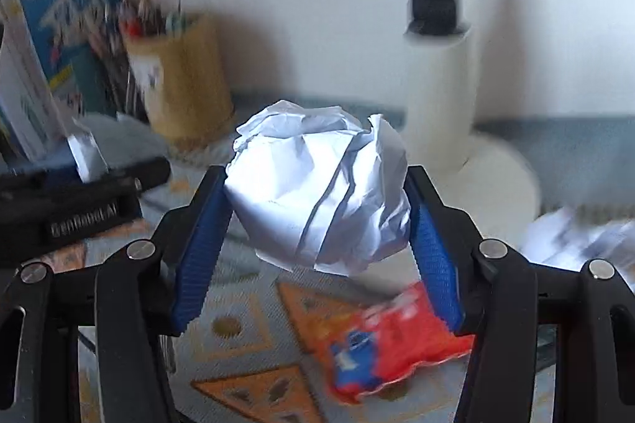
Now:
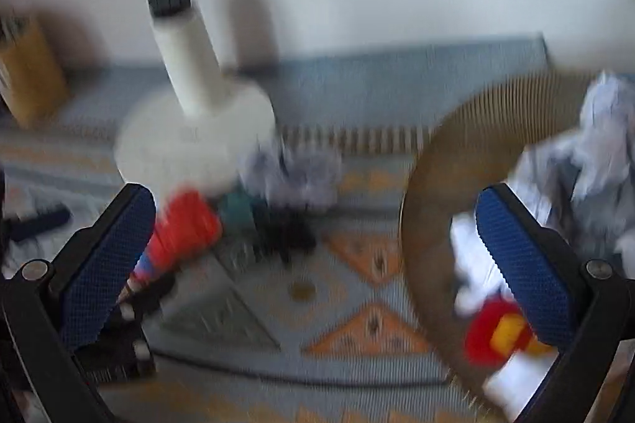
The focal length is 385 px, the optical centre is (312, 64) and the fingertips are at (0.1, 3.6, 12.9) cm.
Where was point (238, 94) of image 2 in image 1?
[481, 152]
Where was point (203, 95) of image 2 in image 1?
[446, 144]
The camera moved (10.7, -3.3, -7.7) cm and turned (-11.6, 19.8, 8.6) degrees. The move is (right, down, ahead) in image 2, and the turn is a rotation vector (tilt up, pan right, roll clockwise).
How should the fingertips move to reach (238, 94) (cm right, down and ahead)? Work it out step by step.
Same point in image 1: (481, 152)
Lens distortion: too large to triangulate
Depth: about 37.6 cm
Right of the camera = (x - centre x) * depth / focal length = (238 - 312) * 37.6 / 385 = -7.2 cm
Down from the camera = (y - centre y) * depth / focal length = (94 - 64) * 37.6 / 385 = 2.9 cm
Offset = (right, down, depth) - fingertips = (-7.2, 2.9, 37.6) - (0.1, 3.6, 12.9) = (-7.3, -0.7, 24.7) cm
Between the fingers? no
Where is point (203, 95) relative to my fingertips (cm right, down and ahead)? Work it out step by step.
Same point in image 1: (446, 144)
Lens distortion: too large to triangulate
Depth: about 35.0 cm
Right of the camera: about -10.2 cm
Down from the camera: about 2.9 cm
Offset = (right, down, depth) - fingertips = (-10.2, 2.9, 35.0) - (0.1, 3.6, 12.9) = (-10.3, -0.7, 22.1) cm
Between the fingers? no
